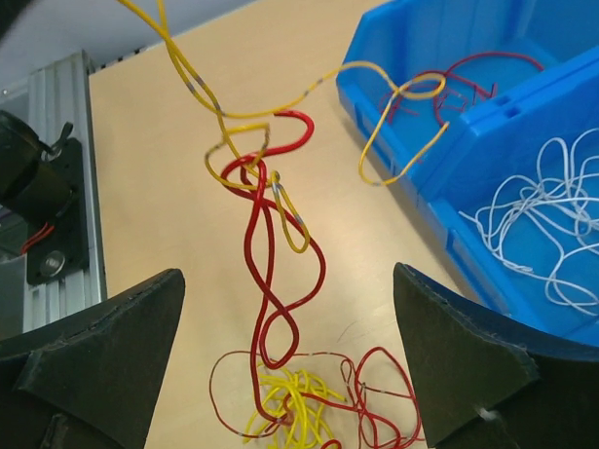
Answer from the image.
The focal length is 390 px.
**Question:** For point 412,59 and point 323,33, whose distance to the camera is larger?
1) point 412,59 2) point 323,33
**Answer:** 2

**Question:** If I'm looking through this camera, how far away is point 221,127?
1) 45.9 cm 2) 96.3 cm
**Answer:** 1

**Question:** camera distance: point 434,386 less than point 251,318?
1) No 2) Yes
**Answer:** 2

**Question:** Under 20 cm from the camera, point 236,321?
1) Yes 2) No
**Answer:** 2

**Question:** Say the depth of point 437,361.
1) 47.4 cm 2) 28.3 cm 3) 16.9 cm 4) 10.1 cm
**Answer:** 4

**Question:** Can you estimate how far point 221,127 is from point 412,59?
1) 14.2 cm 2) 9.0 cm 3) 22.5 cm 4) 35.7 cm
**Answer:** 3

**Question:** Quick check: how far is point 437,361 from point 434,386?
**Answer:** 0.8 cm

